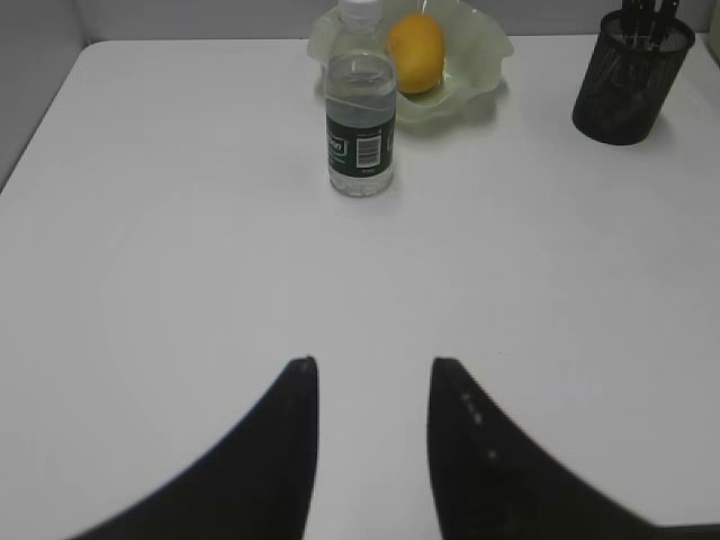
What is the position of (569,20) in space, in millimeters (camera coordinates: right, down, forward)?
(258, -282, 686)

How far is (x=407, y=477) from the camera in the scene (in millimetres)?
336

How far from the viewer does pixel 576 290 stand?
43.1 cm

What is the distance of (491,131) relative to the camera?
0.565 meters

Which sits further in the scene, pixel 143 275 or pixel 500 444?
pixel 143 275

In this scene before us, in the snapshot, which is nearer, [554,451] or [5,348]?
[554,451]

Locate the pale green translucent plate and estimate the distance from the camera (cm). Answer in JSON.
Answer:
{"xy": [473, 56], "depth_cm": 61.8}

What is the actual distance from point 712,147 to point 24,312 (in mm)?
627

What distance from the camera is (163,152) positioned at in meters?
0.540

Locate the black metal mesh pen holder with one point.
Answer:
(629, 79)

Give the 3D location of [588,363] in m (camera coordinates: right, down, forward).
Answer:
(0.159, 0.079, 0.388)

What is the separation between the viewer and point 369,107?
43.2cm

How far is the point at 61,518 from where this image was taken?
0.320 m

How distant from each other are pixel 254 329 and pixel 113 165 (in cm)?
24.0

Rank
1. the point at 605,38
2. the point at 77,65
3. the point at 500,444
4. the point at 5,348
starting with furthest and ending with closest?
the point at 77,65 > the point at 605,38 > the point at 5,348 > the point at 500,444

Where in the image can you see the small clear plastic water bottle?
(361, 113)

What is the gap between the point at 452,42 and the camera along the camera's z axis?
2.110 feet

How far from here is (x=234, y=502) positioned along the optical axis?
0.068m

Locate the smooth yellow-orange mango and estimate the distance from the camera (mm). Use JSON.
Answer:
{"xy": [416, 51], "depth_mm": 573}

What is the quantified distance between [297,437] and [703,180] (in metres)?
0.544

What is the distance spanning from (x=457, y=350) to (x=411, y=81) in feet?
0.997
